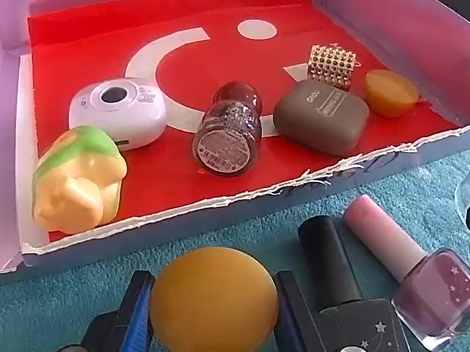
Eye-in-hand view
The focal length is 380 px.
Input: Can you estimate how wide the brown case actually is, in cm? Number only.
Output: 4.6
Input: The orange ball at x=212, y=303 — depth, in cm? Number only.
Output: 10.3
